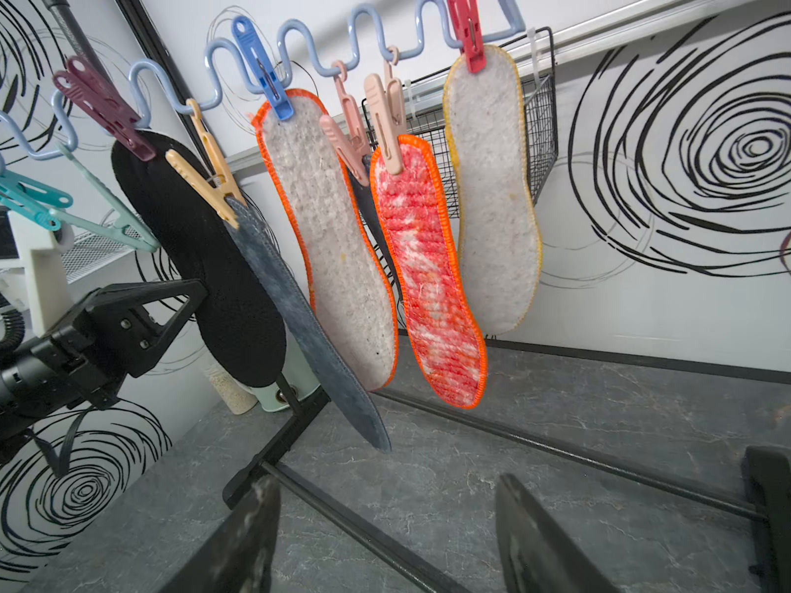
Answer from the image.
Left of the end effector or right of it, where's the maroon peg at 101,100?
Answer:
left
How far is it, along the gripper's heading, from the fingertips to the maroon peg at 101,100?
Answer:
16.0 cm
